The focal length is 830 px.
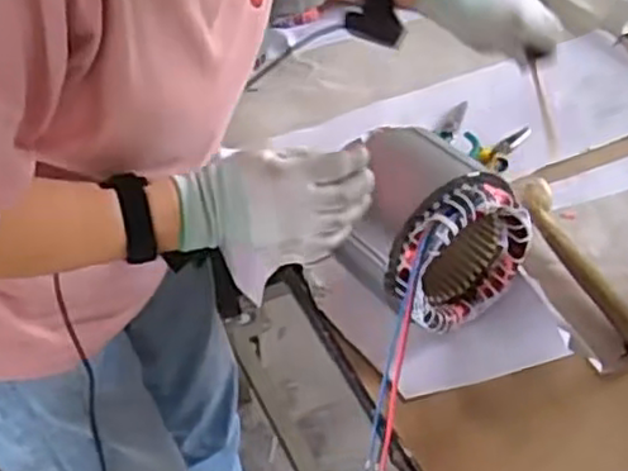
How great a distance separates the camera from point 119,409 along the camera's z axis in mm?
921

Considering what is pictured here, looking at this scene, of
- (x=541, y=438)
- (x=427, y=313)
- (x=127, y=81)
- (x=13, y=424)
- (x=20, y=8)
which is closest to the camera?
(x=20, y=8)

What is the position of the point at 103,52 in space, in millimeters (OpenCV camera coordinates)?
(-141, -123, 588)

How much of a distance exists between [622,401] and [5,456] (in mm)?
646

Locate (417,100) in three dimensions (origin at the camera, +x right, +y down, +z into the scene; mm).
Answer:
(145, -188, 1165)

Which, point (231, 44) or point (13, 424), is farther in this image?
point (13, 424)

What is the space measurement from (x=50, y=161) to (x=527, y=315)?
440 mm

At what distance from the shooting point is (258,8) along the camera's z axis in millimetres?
778

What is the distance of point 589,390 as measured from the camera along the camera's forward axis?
28.43 inches

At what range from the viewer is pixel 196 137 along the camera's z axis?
2.520ft

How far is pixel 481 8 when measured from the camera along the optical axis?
923 mm

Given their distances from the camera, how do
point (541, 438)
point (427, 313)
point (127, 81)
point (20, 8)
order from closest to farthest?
point (20, 8) → point (127, 81) → point (541, 438) → point (427, 313)

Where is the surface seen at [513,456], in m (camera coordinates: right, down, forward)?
(0.167, 0.185, 0.672)

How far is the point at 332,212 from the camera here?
0.666m

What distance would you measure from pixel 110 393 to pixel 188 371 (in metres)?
0.290

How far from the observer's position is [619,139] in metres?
1.020

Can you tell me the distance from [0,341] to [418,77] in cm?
69.9

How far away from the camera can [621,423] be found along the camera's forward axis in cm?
68.9

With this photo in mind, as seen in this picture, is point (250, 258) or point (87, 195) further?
point (250, 258)

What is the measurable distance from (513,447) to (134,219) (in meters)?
0.361

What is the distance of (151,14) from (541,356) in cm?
43.2

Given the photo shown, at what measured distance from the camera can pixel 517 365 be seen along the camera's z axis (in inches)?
28.94

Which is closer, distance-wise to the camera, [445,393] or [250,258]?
[445,393]
